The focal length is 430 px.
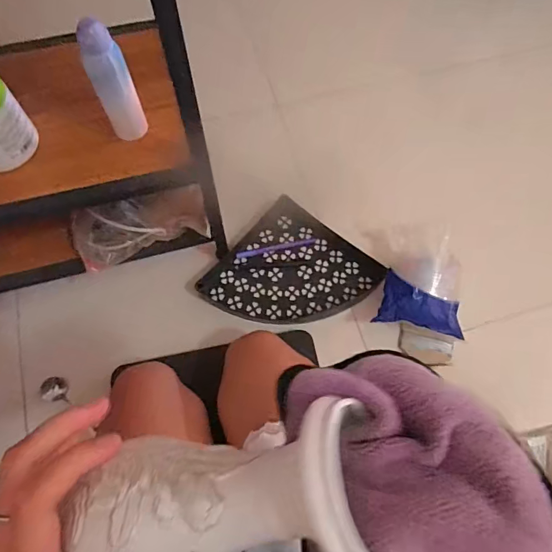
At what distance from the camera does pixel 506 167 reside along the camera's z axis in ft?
3.723

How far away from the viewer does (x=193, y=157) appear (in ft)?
2.041

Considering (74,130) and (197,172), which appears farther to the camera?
(197,172)

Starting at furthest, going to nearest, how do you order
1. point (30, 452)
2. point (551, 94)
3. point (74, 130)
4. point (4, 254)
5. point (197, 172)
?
point (551, 94)
point (4, 254)
point (197, 172)
point (74, 130)
point (30, 452)

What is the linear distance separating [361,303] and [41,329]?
0.594 m

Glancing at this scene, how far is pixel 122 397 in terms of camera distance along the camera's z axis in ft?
2.173

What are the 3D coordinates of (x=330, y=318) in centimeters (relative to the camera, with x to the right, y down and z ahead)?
(10.2, 8.0, 80.4)

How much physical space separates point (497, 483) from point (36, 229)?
2.417ft

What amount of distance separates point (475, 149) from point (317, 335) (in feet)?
2.517

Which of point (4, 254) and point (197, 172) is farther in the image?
point (4, 254)

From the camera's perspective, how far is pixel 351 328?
79.8 centimetres

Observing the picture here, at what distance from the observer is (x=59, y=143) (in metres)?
0.570

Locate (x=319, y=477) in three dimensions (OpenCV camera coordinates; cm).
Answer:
(1.5, 6.9, 14.6)

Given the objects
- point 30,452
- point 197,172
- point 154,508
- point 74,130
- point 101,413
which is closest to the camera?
point 154,508

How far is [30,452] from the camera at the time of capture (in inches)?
8.22

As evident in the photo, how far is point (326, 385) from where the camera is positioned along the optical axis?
18.5 centimetres

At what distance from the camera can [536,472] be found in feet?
0.548

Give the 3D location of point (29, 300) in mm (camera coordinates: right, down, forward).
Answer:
(-447, 45, 771)

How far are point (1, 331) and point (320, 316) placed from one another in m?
0.576

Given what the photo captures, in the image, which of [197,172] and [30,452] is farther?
[197,172]

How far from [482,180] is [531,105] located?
8.37 inches

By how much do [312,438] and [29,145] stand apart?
57.4 cm

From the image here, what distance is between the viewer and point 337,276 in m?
0.826
